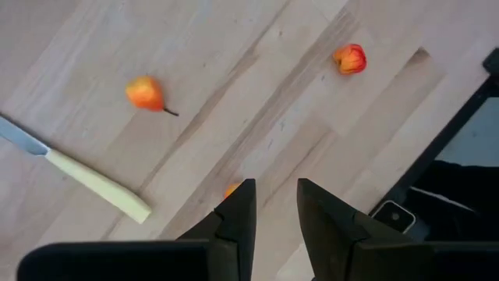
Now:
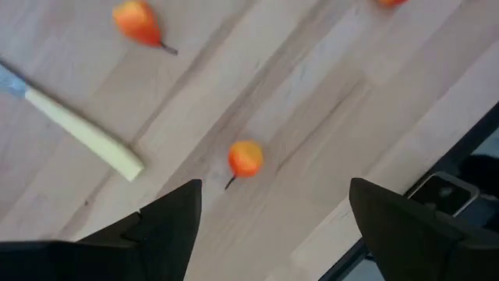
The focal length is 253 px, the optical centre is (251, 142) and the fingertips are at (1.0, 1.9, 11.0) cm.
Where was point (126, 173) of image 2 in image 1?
[136, 217]
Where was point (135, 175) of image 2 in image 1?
[144, 218]
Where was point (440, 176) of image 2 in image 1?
[392, 202]
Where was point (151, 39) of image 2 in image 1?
[157, 106]
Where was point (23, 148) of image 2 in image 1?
[39, 200]
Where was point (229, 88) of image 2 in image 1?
[222, 141]
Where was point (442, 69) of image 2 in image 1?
[388, 119]
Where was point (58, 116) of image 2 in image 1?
[73, 171]
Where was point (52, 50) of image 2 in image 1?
[69, 115]
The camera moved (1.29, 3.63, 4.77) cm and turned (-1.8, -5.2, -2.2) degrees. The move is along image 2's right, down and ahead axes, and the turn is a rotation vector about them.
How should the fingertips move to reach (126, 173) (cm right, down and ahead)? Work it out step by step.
In image 1: (136, 217)
Lens distortion: small
Corrected for the turn = (136, 217) rotated by (1.8, 5.2, 2.2) degrees = (161, 202)
Disparity in x = 161 - 126 = 35 px
Pixels from centre = 161 - 251 = -90 px
Depth = (focal length * move right - pixels from centre * move ahead) / disparity = (253 * 1.29 - (-90) * 4.77) / 35 = (326.37 - (-429.3)) / 35 = 755.67 / 35 = 21.6 cm
Right of the camera = (x - centre x) * depth / focal length = (126 - 251) * 21.6 / 253 = -10.7 cm
Down from the camera = (y - centre y) * depth / focal length = (173 - 142) * 21.6 / 253 = 2.6 cm
Offset = (right, down, depth) - fingertips = (-10.7, 2.6, 21.6) - (1.0, 1.9, 11.0) = (-11.7, 0.7, 10.6) cm
Would the fingertips close on that exact spot? no
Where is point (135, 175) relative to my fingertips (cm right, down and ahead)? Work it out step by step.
In image 1: (144, 218)
Lens distortion: small
Corrected for the turn = (144, 218) rotated by (1.8, 5.2, 2.2) degrees = (168, 203)
Disparity in x = 168 - 135 = 33 px
Pixels from centre = 168 - 251 = -83 px
Depth = (focal length * move right - pixels from centre * move ahead) / disparity = (253 * 1.29 - (-83) * 4.77) / 33 = (326.37 - (-395.91)) / 33 = 722.28 / 33 = 21.9 cm
Right of the camera = (x - centre x) * depth / focal length = (135 - 251) * 21.9 / 253 = -10.0 cm
Down from the camera = (y - centre y) * depth / focal length = (175 - 142) * 21.9 / 253 = 2.9 cm
Offset = (right, down, depth) - fingertips = (-10.0, 2.9, 21.9) - (1.0, 1.9, 11.0) = (-11.0, 1.0, 10.9) cm
Would the fingertips close on that exact spot? no
